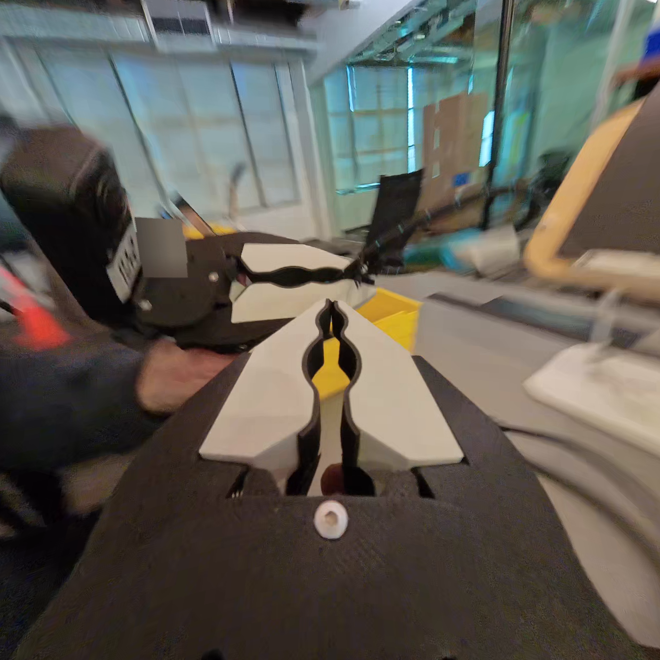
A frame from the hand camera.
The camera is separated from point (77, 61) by 338.0 centimeters.
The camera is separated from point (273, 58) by 418.7 centimeters.
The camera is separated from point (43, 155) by 10.1 centimeters.
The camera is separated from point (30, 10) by 266.0 centimeters.
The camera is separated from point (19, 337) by 283.8 centimeters.
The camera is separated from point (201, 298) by 16.7 centimeters.
